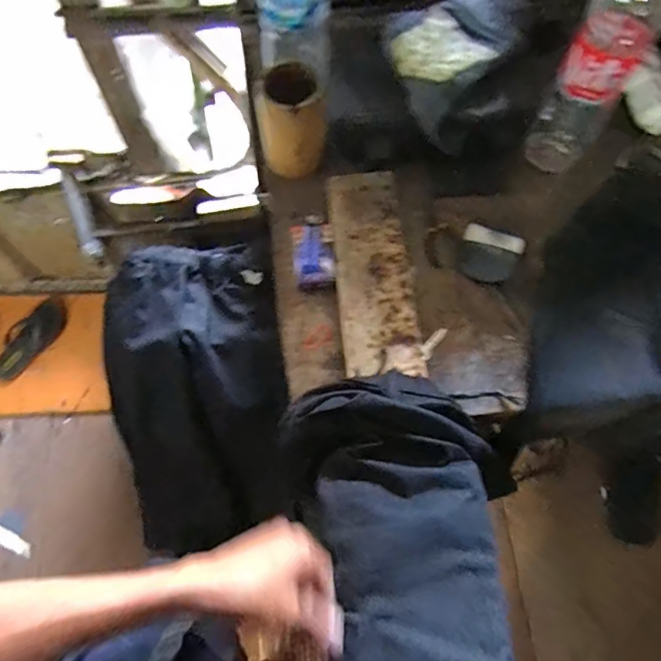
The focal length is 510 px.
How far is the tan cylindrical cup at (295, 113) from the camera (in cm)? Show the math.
Edge pixels: (282, 62), (304, 177)
Actual size ≈ 16.0 cm
Apparent size = sqrt((304 - 282)^2 + (177 - 62)^2) = 117 px
Depth = focal length * actual size / apparent size = 510 * 16.0 / 117 = 69.7 cm
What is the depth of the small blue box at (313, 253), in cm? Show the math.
Edge pixels: (308, 224), (314, 289)
Actual size ≈ 8.9 cm
Apparent size = sqrt((314 - 308)^2 + (289 - 224)^2) = 65 px
Depth = focal length * actual size / apparent size = 510 * 8.9 / 65 = 69.8 cm
